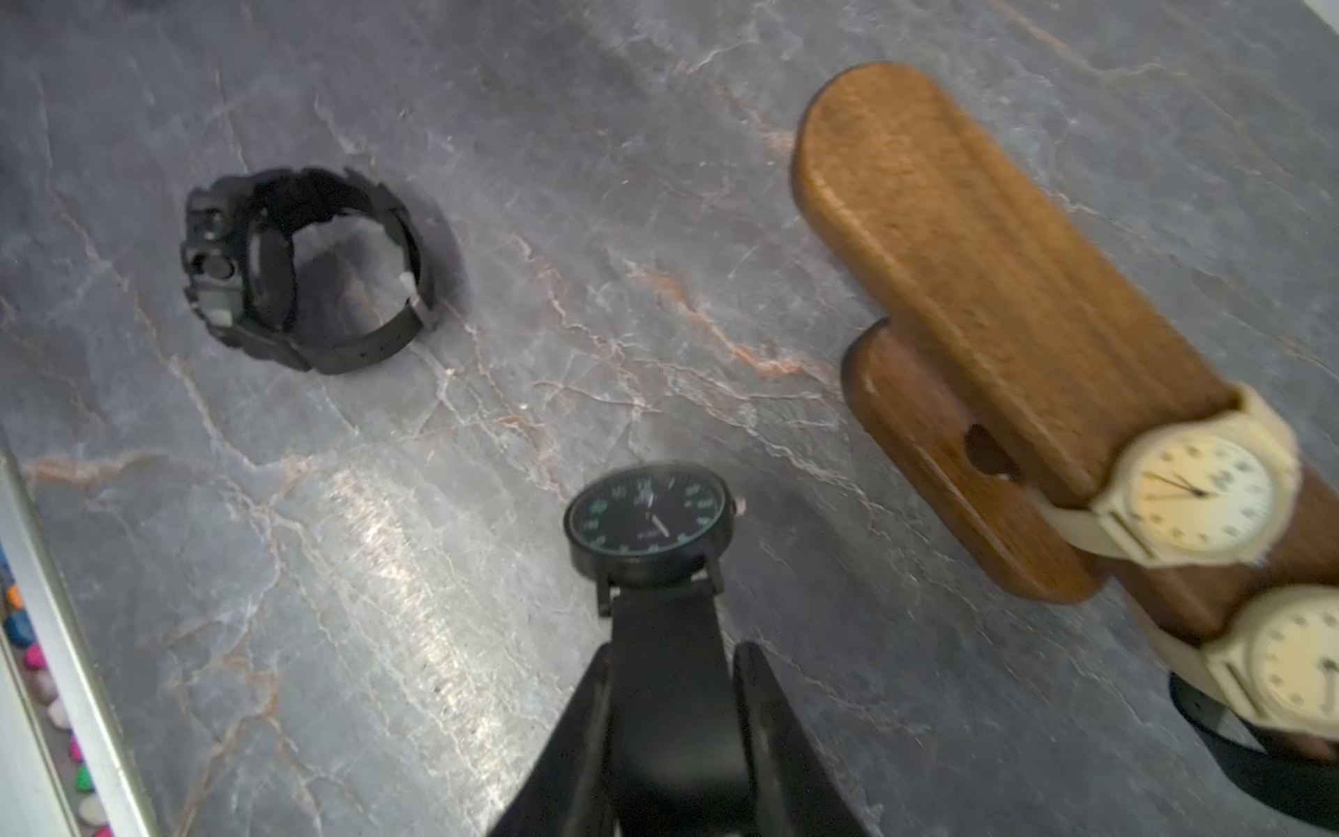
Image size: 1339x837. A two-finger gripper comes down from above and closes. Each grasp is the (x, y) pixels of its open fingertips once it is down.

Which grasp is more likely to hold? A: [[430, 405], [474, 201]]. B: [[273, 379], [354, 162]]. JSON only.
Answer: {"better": "B", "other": "slips"}

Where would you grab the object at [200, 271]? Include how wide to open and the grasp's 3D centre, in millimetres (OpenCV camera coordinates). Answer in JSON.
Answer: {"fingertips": [[292, 382], [352, 161]], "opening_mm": 88, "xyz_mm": [-134, -51, 180]}

